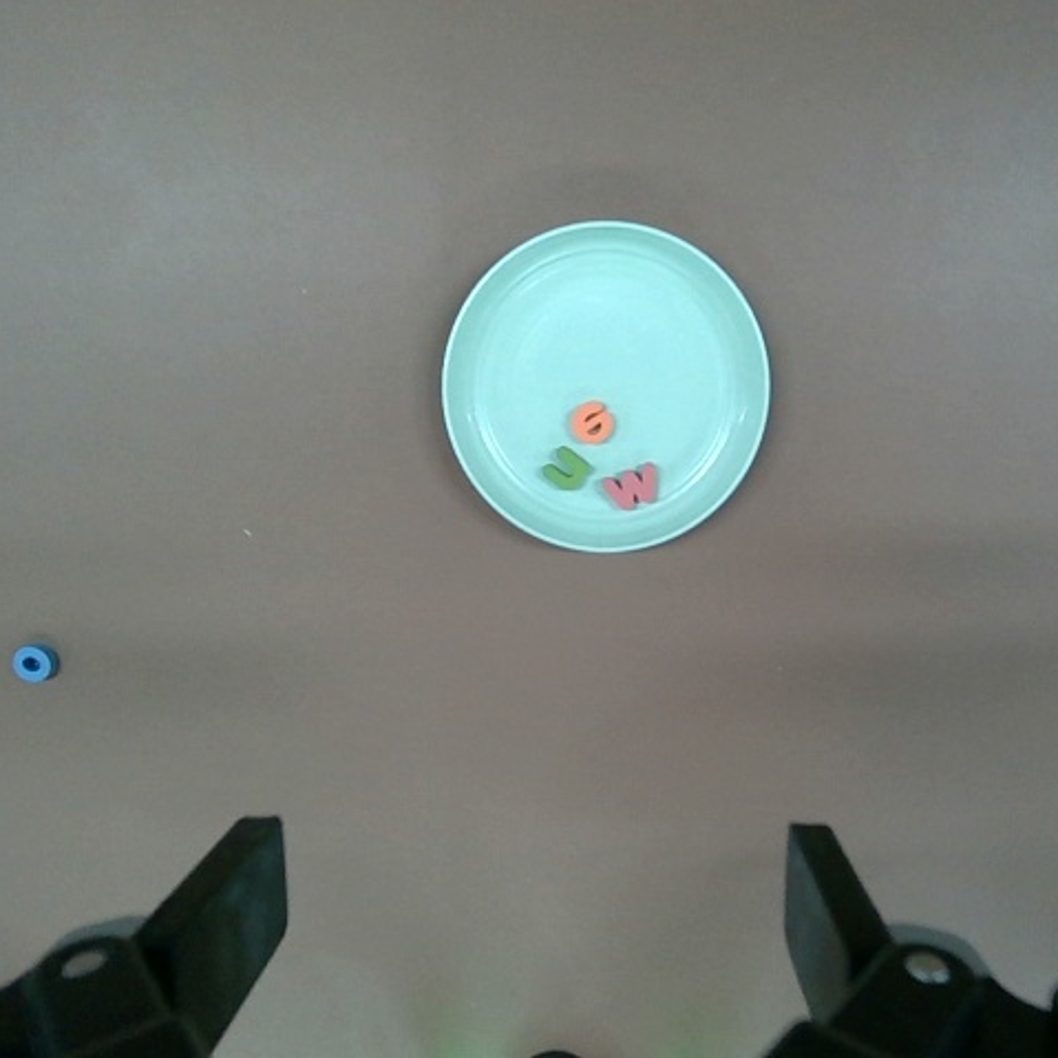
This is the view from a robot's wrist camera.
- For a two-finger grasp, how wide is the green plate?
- The green plate: about 0.199m.
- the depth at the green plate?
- Maybe 0.525m.
